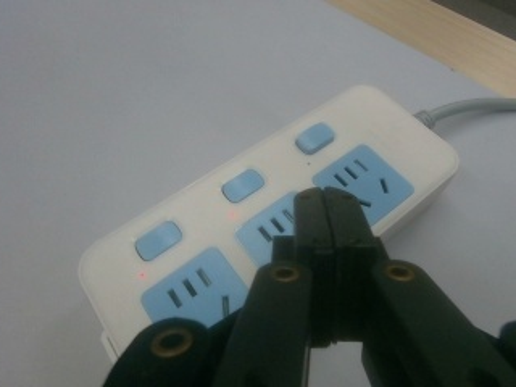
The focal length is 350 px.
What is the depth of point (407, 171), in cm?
16.3
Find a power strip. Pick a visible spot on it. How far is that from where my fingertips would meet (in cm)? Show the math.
Where the fingertips would meet: at (319, 213), depth: about 11.2 cm
Power strip: at (171, 266), depth: about 13.7 cm
Forward = object depth - fingertip depth = 13.7 - 11.2 = 2.5 cm
Right of the fingertips: about -5.6 cm
Down from the fingertips: about 2.2 cm
Distance = sqrt(forward^2 + right^2 + down^2) = sqrt(2.5^2 + (-5.6)^2 + 2.2^2) = 6.5 cm
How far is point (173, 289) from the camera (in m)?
0.133
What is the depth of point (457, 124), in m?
0.217
